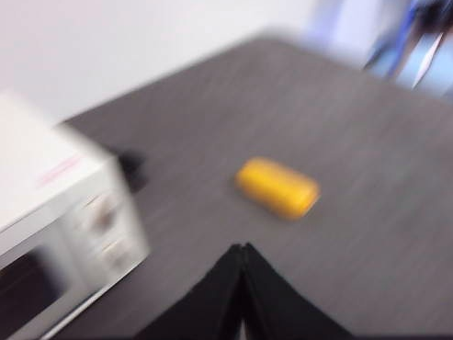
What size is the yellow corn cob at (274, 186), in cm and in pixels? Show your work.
Actual size ~ 13.5 cm
Opposite edges: (239, 169), (313, 206)
Apparent size = sqrt((313 - 239)**2 + (206 - 169)**2) = 83 px
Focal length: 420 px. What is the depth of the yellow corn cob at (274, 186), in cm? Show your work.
Distance = focal length * actual size / apparent size = 420 * 13.5 / 83 = 68.3 cm
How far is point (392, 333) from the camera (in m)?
0.50
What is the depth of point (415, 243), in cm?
59.3
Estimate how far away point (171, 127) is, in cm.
81.0
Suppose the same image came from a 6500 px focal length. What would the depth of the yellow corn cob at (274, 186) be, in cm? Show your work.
Distance = focal length * actual size / apparent size = 6500 * 13.5 / 83 = 1057.2 cm
